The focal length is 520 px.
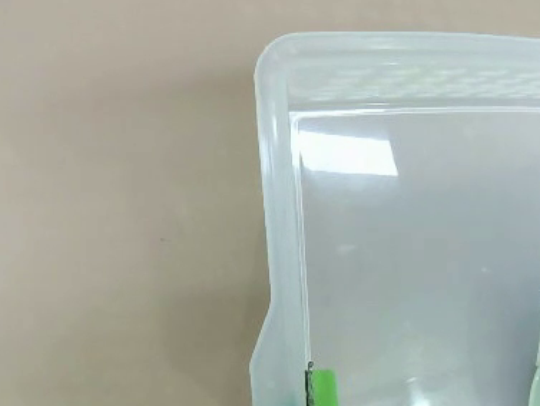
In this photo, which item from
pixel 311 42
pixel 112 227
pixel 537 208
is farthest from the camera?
pixel 112 227

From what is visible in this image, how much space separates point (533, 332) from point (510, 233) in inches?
1.69

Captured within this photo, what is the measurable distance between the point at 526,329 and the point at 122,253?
17.8 centimetres

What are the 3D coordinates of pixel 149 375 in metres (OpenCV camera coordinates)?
(-0.059, 0.083, 0.238)

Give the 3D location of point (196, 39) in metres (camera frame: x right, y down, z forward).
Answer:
(-0.031, -0.070, 0.213)

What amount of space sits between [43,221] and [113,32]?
93 millimetres

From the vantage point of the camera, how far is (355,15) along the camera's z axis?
0.206m

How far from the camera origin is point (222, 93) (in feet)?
0.707

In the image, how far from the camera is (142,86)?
0.217m

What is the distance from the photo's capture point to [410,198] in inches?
7.47

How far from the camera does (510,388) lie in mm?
190

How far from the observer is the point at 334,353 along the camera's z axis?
0.197 meters

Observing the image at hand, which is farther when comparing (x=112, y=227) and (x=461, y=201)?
(x=112, y=227)

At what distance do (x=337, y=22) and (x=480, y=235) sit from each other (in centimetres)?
10.4

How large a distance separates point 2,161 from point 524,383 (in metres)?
0.257

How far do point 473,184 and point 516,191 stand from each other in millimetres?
18

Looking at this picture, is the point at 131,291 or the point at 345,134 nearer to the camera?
the point at 345,134

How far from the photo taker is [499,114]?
186 millimetres

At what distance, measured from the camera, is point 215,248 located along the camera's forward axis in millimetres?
226

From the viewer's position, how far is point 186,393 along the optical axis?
238mm

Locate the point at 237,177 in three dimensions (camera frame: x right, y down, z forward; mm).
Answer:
(-14, -11, 220)

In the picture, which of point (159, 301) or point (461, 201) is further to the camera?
point (159, 301)

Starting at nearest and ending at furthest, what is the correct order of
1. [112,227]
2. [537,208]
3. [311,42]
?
[311,42] < [537,208] < [112,227]
